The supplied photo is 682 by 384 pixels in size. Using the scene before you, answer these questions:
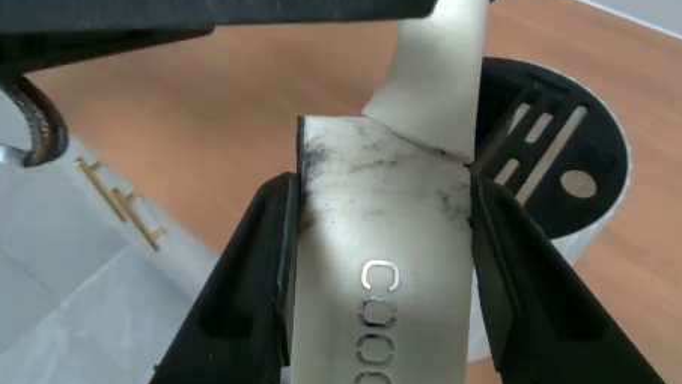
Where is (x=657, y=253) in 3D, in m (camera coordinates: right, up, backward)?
(0.299, -0.059, -0.454)

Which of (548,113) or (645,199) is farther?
(645,199)

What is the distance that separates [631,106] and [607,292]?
0.262 metres

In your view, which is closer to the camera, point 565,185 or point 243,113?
point 565,185

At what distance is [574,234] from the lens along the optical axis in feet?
0.852

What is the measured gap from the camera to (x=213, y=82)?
2.108 feet

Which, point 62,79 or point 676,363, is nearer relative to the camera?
point 676,363

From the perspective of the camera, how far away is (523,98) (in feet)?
1.016

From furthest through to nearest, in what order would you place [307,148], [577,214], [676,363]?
[676,363]
[577,214]
[307,148]

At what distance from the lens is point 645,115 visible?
56.3cm

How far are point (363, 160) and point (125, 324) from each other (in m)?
1.322

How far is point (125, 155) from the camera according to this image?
1.871 feet

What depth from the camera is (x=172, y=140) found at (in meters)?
0.581

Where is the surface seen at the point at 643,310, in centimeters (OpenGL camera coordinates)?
(26.5, -10.4, -42.0)

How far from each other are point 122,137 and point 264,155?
0.179 metres

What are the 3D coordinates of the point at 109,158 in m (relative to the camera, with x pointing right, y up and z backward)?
(-0.268, 0.038, -0.568)

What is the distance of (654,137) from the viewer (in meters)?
0.542

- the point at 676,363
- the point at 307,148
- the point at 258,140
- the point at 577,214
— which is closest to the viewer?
the point at 307,148

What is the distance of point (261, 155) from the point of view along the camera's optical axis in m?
0.556

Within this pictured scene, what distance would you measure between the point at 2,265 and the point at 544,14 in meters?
1.148

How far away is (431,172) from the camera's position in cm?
12.8

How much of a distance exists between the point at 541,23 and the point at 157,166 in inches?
21.44

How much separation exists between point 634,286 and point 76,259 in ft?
3.892
